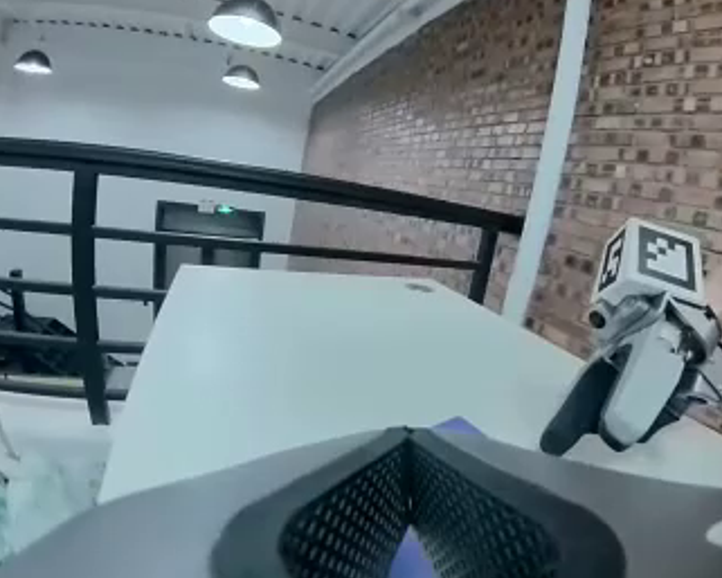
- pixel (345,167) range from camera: 368.9 cm
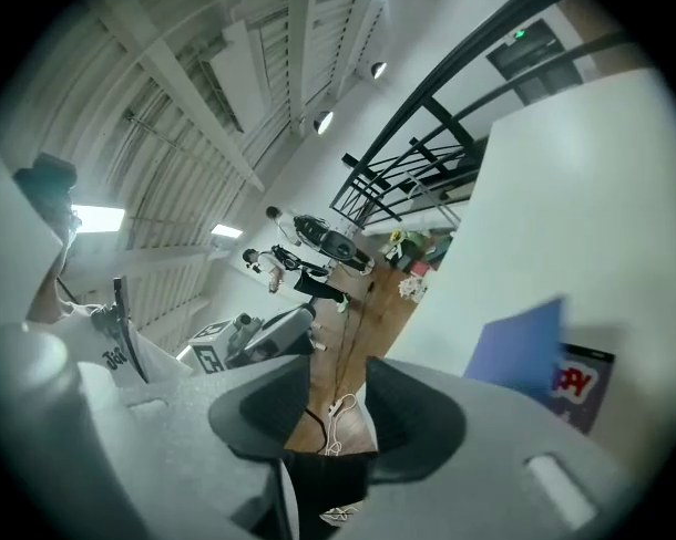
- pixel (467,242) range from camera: 25.0 cm
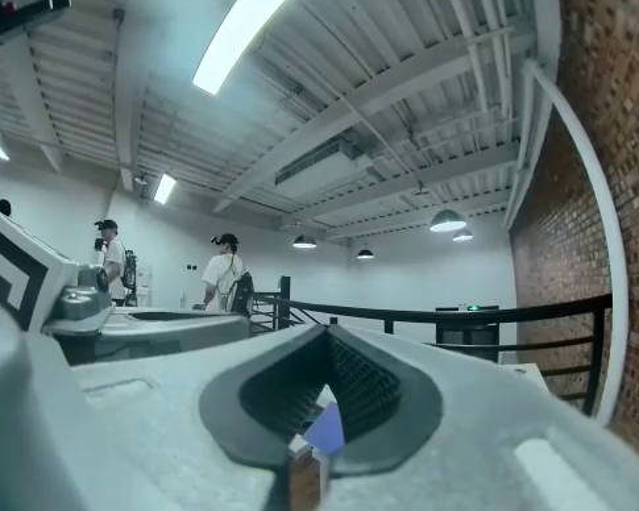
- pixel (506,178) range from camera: 283.5 cm
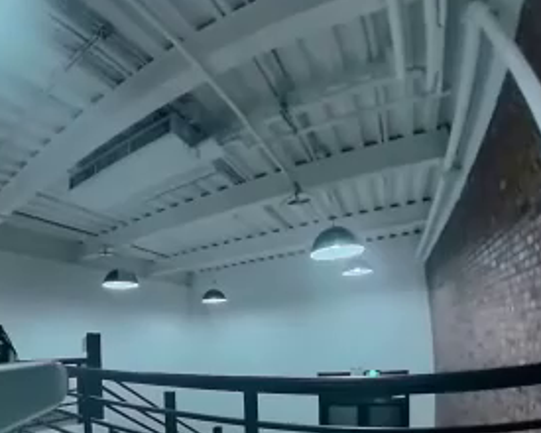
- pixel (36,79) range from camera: 171.0 cm
